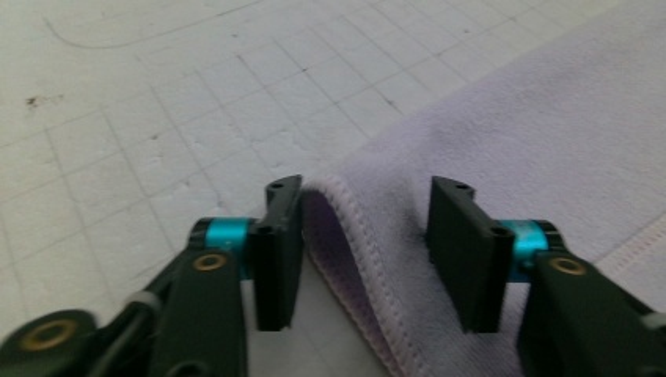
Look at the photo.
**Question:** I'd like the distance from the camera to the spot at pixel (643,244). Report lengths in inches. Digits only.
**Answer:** 4.6

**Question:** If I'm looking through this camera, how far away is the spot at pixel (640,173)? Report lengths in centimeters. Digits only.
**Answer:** 13.4

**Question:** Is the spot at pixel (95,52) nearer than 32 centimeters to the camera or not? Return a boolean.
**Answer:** True

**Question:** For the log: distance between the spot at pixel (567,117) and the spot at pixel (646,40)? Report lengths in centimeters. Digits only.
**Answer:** 8.6

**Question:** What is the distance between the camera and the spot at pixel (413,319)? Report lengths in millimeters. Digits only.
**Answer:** 83

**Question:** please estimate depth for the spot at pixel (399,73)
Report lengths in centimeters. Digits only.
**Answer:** 15.4

